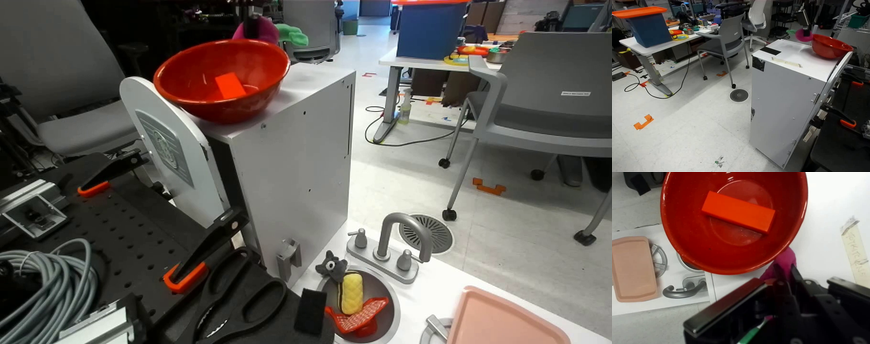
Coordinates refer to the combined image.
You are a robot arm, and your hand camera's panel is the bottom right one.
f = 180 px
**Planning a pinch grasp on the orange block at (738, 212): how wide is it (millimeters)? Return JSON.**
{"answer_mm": 30}

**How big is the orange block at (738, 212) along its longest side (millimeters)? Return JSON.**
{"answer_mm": 87}

